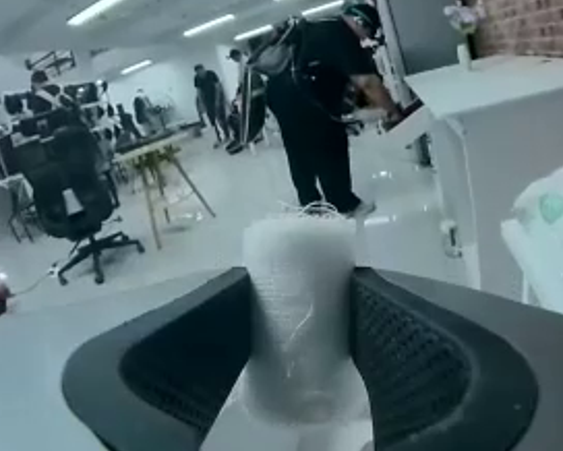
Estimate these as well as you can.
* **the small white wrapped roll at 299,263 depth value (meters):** 0.097
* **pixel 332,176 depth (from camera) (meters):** 1.749
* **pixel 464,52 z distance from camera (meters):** 1.059
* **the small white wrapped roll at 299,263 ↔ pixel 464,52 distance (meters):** 1.429
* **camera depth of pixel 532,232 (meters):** 0.183
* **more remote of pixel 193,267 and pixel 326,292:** pixel 193,267
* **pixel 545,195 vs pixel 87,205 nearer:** pixel 545,195
